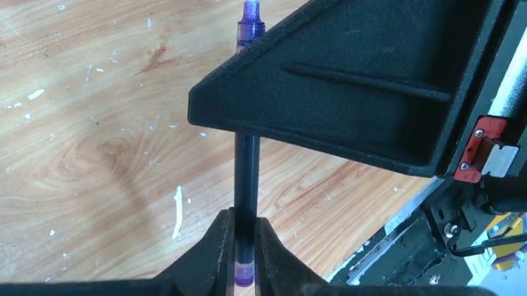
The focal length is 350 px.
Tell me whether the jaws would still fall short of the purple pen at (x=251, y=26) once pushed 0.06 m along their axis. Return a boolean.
False
